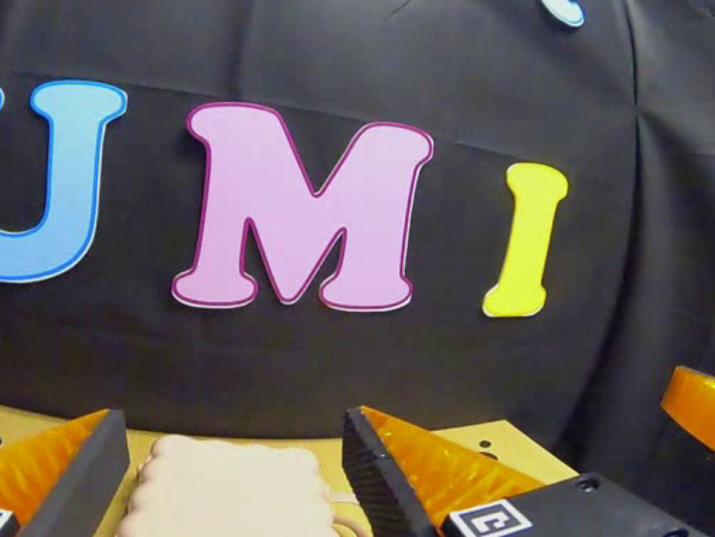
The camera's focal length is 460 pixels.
- is the spot at pixel (187, 87) closer than 26 cm to the camera
- nope
- is the spot at pixel (467, 288) closer than 60 cm to the camera
- nope
- is the spot at pixel (521, 323) closer than 50 cm to the camera
- nope
- is the spot at pixel (2, 207) closer than 30 cm to the camera
- nope
